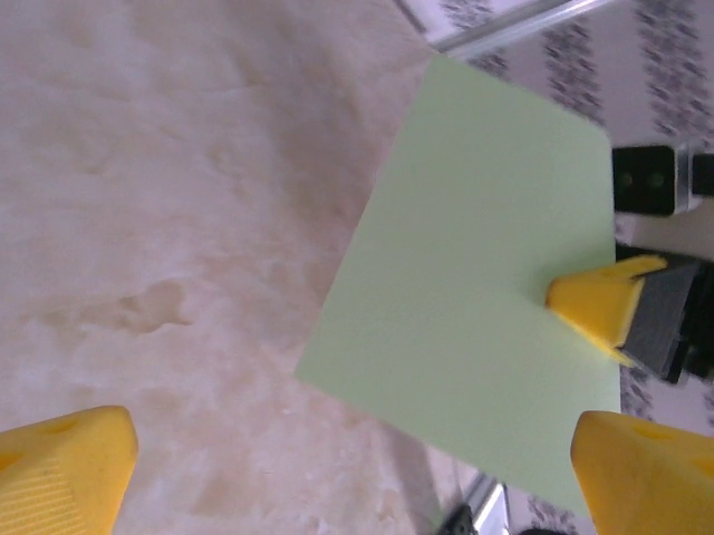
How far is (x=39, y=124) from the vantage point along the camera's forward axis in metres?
0.20

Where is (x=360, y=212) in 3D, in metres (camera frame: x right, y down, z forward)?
(0.012, -0.061, 0.457)

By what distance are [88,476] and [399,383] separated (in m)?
0.15

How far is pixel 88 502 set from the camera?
8.0cm

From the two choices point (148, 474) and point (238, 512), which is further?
point (238, 512)

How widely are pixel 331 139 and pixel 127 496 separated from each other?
0.33m

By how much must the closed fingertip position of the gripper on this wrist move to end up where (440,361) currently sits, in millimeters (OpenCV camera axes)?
(43, 9, 117)

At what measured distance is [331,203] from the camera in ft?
1.35

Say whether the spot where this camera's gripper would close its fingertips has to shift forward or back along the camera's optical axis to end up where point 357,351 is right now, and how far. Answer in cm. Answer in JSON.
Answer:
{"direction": "forward", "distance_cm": 11.4}

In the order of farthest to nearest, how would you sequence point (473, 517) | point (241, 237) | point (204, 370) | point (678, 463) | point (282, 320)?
1. point (473, 517)
2. point (282, 320)
3. point (241, 237)
4. point (204, 370)
5. point (678, 463)

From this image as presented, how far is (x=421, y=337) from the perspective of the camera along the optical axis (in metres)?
0.21

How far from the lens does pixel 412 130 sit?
211mm

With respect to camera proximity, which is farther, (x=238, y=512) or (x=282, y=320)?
(x=282, y=320)

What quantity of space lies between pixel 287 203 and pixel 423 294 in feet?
0.58

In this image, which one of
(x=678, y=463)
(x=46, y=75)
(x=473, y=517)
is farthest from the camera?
(x=473, y=517)

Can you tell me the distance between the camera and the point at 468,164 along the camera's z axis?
0.21m

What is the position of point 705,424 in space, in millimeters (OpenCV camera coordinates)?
(499, 214, 608)

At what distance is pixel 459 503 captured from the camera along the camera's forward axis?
574 mm

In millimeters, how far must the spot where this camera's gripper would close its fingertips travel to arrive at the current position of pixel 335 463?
292

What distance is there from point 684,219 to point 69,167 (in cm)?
33.4

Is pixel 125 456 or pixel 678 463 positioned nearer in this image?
pixel 678 463

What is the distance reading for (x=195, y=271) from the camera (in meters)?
0.27

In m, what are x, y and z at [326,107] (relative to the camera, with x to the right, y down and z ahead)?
(-0.023, -0.160, 0.427)

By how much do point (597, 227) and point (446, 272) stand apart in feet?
0.26

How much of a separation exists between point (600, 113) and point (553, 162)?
2.022 feet

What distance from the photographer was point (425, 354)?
0.690 ft

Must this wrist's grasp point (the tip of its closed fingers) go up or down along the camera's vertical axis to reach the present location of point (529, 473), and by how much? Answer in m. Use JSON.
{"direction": "down", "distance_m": 0.066}
